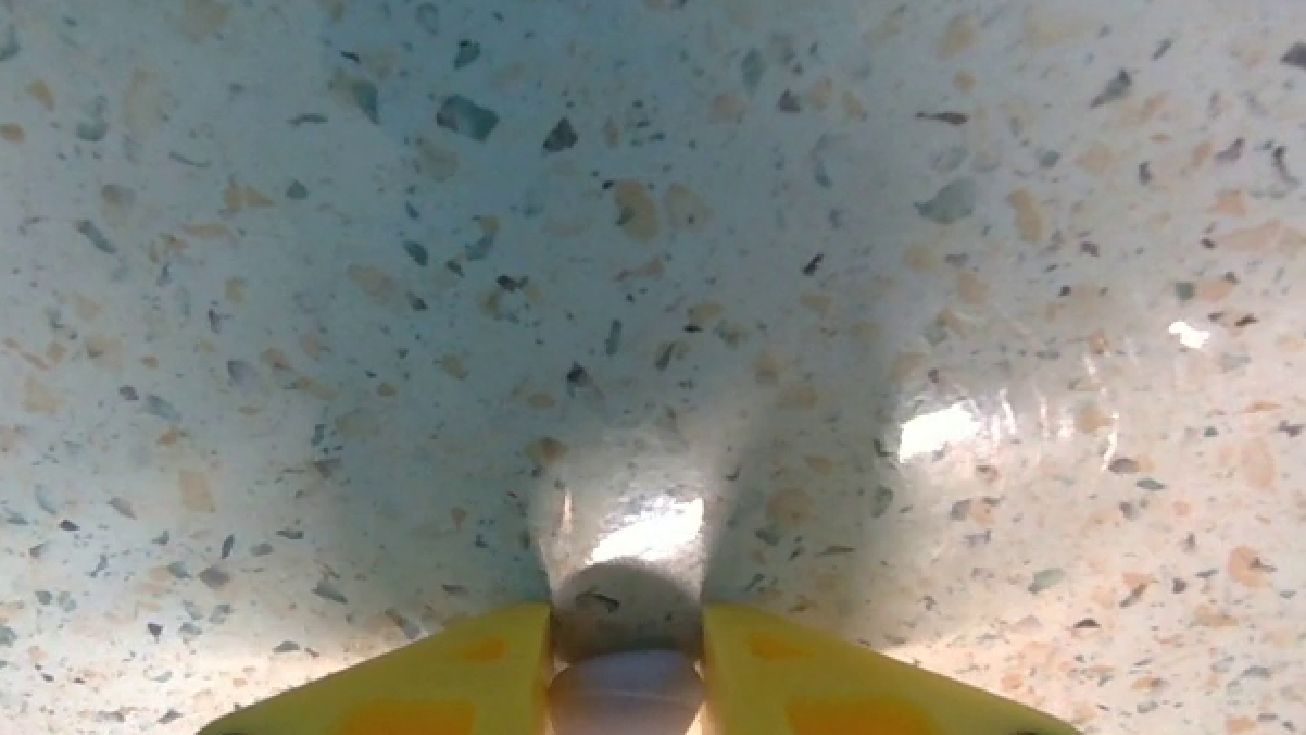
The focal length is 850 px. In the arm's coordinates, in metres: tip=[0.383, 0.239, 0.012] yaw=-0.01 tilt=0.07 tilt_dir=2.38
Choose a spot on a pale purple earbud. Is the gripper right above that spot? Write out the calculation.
Pale purple earbud: pixel (618, 731)
Spot straight below the gripper: (626, 646)
Error right in the image ≈ 0.000 m
Error up in the image ≈ -0.004 m
Image right, in the arm's axes = (cos(yaw), sin(yaw)) = (cos(-0.01), sin(-0.01)) = (1.000, -0.010)
Image up, in the arm's axes = (-sin(yaw), cos(yaw)) = (0.010, 1.000)
Move = error right × image right + error up × image up = 0.000 × (1.000, -0.010) + (-0.004) × (0.010, 1.000) = (0.000, -0.004) m
Goal = tip + move = (0.383, 0.239) + (0.000, -0.004) = (0.383, 0.235) m
Distance to move = √(0.000² + (-0.004)²) = 0.004 m
Lined up (within 0.02 m)? 0.004 < 0.02, so yes
